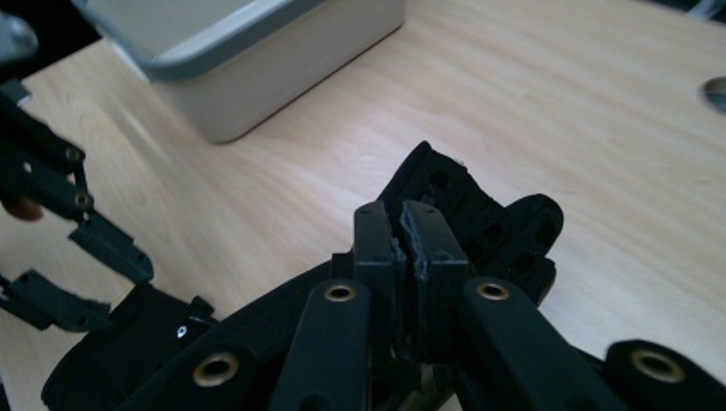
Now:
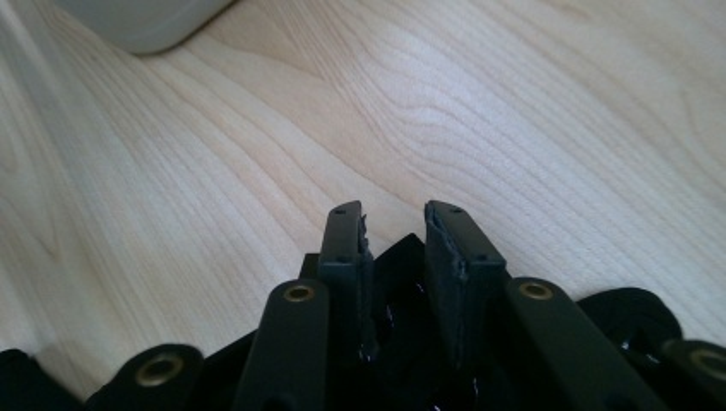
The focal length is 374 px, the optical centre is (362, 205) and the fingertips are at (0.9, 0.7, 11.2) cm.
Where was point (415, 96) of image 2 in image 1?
[363, 150]
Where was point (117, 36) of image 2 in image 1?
[212, 132]
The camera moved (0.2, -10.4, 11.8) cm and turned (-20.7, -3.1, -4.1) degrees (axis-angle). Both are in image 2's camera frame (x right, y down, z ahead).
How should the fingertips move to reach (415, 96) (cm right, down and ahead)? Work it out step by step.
Same point in image 1: (363, 150)
Lens distortion: small
Without the rotation = (363, 150) rotated by (20.7, 3.1, 4.1) degrees = (395, -2)
Parallax in y = -2 - 96 = -98 px
Pixels from centre = -2 - 205 = -207 px
Depth = (focal length * move down - pixels from centre * move ahead) / parallax = (374 * (-10.4) - (-207) * 11.8) / (-98) = (-3889.6 - (-2442.6)) / (-98) = -1447 / (-98) = 14.8 cm
Right of the camera = (x - centre x) * depth / focal length = (415 - 362) * 14.8 / 374 = 2.1 cm
Down from the camera = (y - centre y) * depth / focal length = (96 - 205) * 14.8 / 374 = -4.3 cm
From the fingertips = (right, down, depth) - fingertips = (2.1, -4.3, 14.8) - (0.9, 0.7, 11.2) = (1.2, -5.0, 3.6) cm
Is that point where the fingertips would close? no
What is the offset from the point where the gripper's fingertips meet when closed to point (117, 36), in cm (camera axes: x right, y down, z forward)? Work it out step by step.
Same point in image 1: (212, 132)
Lens distortion: small
Without the rotation = (212, 132) rotated by (20.7, 3.1, 4.1) degrees = (225, -35)
Parallax in x = 225 - 117 = 108 px
Pixels from centre = 225 - 362 = -137 px
Depth = (focal length * move right - pixels from centre * move ahead) / parallax = (374 * 0.2 - (-137) * 11.8) / 108 = (74.8 - (-1616.6)) / 108 = 1691.4 / 108 = 15.7 cm
Right of the camera ≈ -10.5 cm
Down from the camera ≈ -7.1 cm
From the fingertips = (right, down, depth) - fingertips = (-10.5, -7.1, 15.7) - (0.9, 0.7, 11.2) = (-11.4, -7.8, 4.5) cm
Is that point where the fingertips would close? no
